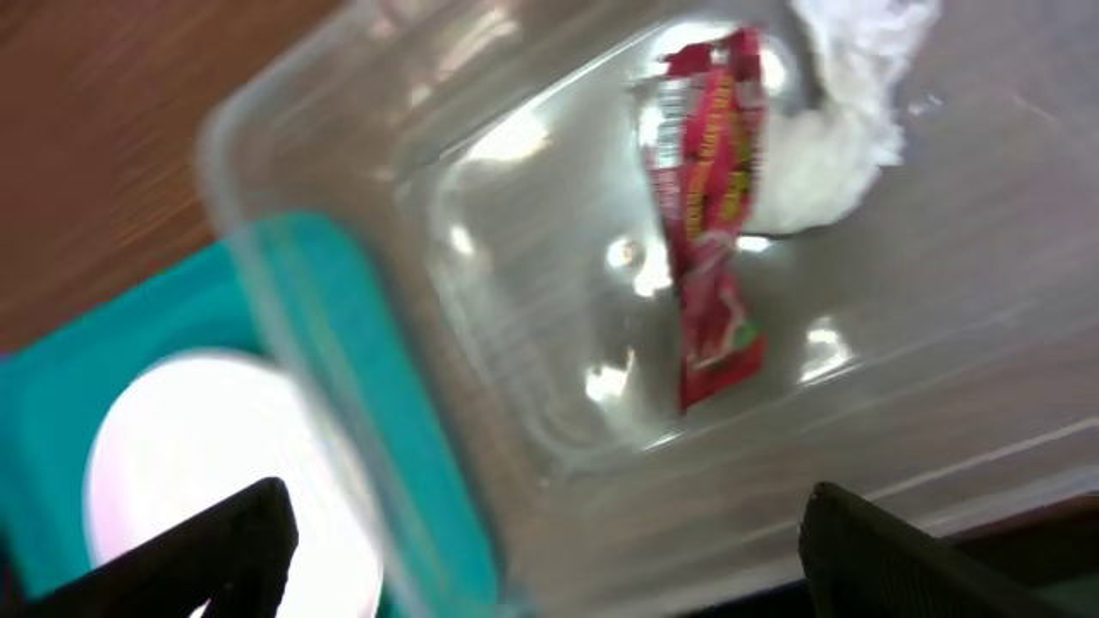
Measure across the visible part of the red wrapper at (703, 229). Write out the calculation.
Real size ≈ 13.3 cm
Opposite edges: (703, 399), (705, 43)
Size in pixels = √((705 − 703)² + (399 − 43)²) = 356 px
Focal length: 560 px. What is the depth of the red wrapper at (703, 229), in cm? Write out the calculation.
Depth = focal length × real size ÷ size in pixels = 560 × 13.3 ÷ 356 = 20.9 cm
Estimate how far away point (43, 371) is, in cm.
34.4
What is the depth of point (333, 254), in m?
0.26
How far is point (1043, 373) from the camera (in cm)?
20.7
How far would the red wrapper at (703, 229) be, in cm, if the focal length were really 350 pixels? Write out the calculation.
Depth = focal length × real size ÷ size in pixels = 350 × 13.3 ÷ 356 = 13.1 cm
